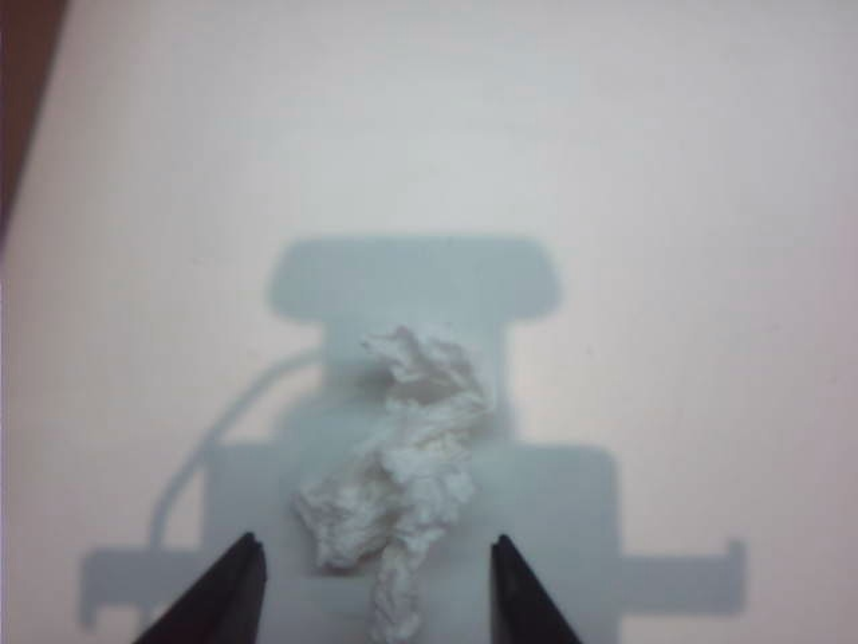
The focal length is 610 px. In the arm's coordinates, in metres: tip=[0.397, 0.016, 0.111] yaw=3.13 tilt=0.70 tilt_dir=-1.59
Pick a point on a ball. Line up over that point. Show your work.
Ball: pixel (404, 463)
Where the gripper would land: (405, 493)
Offset right in the image ≈ -0.001 m
Offset up in the image ≈ 0.009 m
Image right, in the arm's axes = (cos(yaw), sin(yaw)) = (cos(3.13), sin(3.13)) = (-1.000, 0.012)
Image up, in the arm's axes = (-sin(yaw), cos(yaw)) = (-0.012, -1.000)
Move = offset right · image right + offset up · image up = -0.001 · (-1.000, 0.012) + 0.009 · (-0.012, -1.000) = (0.001, -0.009) m
Goal = tip + move = (0.397, 0.016) + (0.001, -0.009) = (0.398, 0.007) m
Length of the move = √(0.001² + (-0.009)²) = 0.009 m
Lined up already (within 0.02 m)? 0.009 < 0.02, so yes
